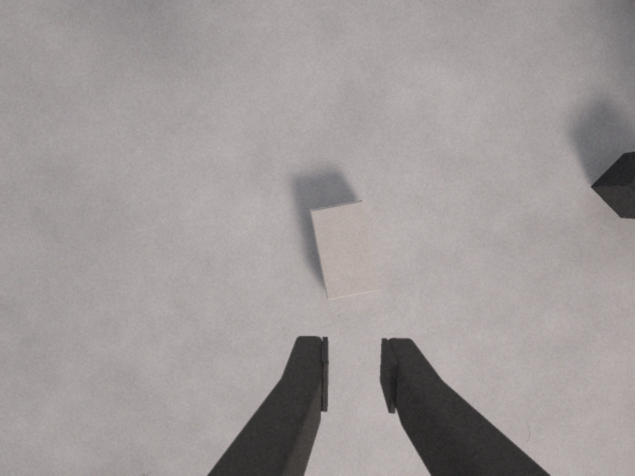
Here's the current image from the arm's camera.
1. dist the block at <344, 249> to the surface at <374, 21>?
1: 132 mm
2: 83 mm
1
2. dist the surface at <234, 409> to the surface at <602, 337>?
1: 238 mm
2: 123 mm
1
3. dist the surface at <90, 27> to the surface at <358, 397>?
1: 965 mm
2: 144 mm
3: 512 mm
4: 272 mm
4
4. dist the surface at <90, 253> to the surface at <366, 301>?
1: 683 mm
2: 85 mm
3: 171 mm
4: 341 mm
3
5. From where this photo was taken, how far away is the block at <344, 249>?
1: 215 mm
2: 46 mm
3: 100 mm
1
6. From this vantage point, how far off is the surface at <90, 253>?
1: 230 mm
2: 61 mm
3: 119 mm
1
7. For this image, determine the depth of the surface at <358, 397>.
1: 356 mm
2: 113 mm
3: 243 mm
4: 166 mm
3
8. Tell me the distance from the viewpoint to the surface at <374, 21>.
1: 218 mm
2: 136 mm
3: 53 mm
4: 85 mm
1
